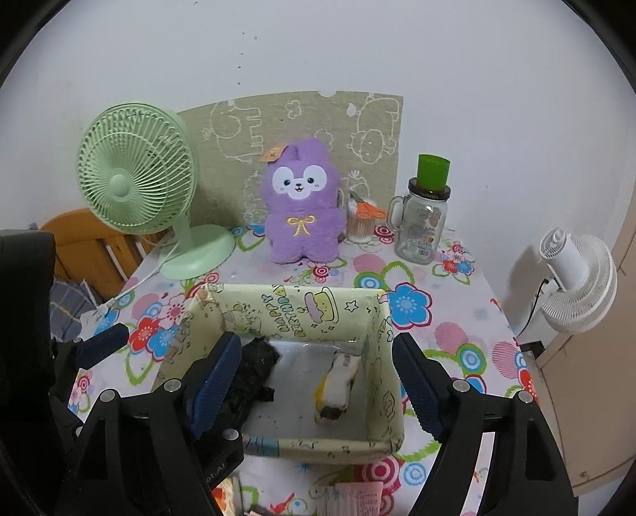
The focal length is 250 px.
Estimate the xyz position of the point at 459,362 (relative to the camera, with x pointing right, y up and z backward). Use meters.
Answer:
(0.187, -0.118, -0.266)

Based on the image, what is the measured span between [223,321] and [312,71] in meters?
0.44

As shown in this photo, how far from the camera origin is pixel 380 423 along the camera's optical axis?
0.17 metres

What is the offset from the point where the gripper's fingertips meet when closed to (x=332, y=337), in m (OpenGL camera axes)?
(0.017, -0.040, -0.148)

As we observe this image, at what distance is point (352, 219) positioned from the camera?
0.45m

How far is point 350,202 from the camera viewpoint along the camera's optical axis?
0.45 m

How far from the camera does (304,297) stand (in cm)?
24.6

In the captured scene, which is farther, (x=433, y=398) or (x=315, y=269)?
(x=315, y=269)

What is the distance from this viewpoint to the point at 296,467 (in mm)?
186

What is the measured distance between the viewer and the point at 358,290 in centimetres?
24.0

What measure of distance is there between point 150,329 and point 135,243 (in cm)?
41.9

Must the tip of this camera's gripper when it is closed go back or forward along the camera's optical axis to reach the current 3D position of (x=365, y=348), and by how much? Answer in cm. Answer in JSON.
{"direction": "forward", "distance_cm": 13.2}

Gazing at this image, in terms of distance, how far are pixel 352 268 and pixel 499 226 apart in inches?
17.35

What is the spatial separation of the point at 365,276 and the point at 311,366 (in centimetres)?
18.7

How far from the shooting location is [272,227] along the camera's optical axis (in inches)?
16.13

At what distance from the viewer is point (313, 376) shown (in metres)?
0.26

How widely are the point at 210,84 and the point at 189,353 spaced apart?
471 millimetres

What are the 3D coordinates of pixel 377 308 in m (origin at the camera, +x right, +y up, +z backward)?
(0.061, -0.036, -0.235)

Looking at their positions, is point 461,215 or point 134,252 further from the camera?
point 134,252

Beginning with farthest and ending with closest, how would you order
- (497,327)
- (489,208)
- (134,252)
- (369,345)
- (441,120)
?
1. (134,252)
2. (489,208)
3. (441,120)
4. (497,327)
5. (369,345)

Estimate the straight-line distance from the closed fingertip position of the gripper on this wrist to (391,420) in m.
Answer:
0.09

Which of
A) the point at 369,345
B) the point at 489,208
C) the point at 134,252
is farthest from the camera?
the point at 134,252

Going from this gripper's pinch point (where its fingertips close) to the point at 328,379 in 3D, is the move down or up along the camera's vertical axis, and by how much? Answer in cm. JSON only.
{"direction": "down", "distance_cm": 5.0}

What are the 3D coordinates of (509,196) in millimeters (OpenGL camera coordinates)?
(480, 187, -445)

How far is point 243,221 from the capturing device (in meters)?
0.54

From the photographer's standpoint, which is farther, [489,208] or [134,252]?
[134,252]

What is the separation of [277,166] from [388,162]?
21.9 centimetres
